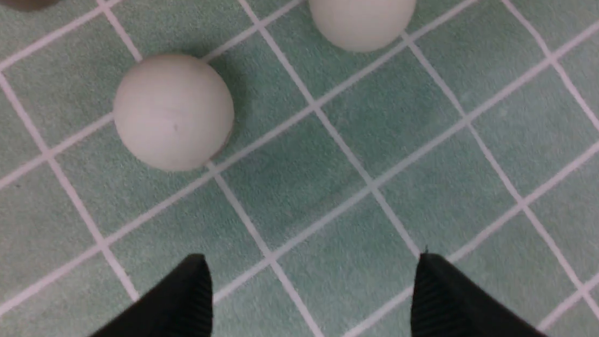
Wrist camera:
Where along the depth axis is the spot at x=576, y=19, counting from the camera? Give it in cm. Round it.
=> Approximately 22 centimetres.
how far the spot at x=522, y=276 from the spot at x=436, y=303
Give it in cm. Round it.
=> Approximately 10 centimetres.
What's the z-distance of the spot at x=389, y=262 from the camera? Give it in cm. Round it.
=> Approximately 19 centimetres.
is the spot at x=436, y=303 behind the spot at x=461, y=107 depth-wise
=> No.
